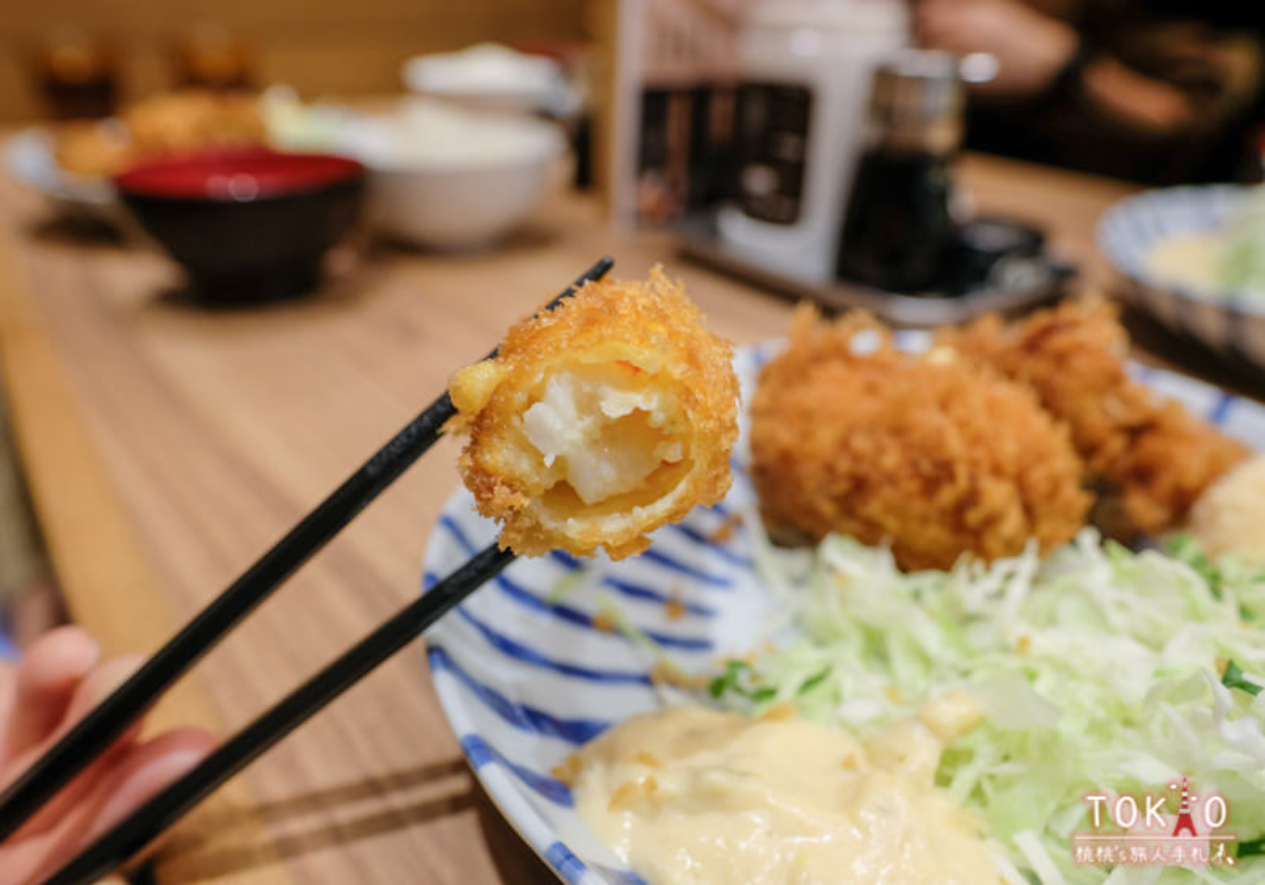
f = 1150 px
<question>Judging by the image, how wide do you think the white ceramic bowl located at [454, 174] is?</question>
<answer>~4.1 inches</answer>
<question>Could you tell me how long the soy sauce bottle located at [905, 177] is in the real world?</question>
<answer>~4.6 inches</answer>
